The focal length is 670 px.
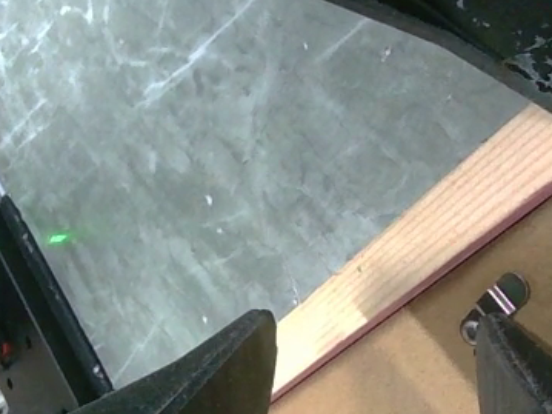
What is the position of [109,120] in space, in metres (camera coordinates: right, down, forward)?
(-0.062, -0.033, 0.276)

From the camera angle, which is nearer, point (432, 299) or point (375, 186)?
point (432, 299)

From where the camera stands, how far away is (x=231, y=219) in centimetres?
22.8

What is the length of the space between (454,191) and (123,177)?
16.6 cm

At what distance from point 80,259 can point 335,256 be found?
0.504 ft

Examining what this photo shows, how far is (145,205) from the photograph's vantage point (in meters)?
0.267

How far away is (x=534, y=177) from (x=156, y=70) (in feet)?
0.521

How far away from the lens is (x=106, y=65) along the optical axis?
10.70 inches

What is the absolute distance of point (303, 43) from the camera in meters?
0.194

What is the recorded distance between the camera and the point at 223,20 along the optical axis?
8.59 inches

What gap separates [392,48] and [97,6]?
0.466ft

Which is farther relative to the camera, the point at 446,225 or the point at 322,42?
the point at 322,42

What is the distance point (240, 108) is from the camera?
8.58 inches

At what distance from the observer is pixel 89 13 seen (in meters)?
0.275

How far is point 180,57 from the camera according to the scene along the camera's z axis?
0.237 m

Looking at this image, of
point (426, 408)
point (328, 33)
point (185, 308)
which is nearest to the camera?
point (426, 408)

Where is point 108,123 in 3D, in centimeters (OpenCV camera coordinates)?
(-6.3, -3.2, 27.7)

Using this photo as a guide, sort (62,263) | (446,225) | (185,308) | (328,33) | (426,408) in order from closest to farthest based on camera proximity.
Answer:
1. (446,225)
2. (426,408)
3. (328,33)
4. (185,308)
5. (62,263)

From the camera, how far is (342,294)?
0.167 meters

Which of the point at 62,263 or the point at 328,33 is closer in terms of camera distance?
the point at 328,33

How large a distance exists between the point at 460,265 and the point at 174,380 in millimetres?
77

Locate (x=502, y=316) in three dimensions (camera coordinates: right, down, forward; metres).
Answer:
(0.047, 0.023, 0.133)

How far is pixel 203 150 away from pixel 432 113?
0.311 feet
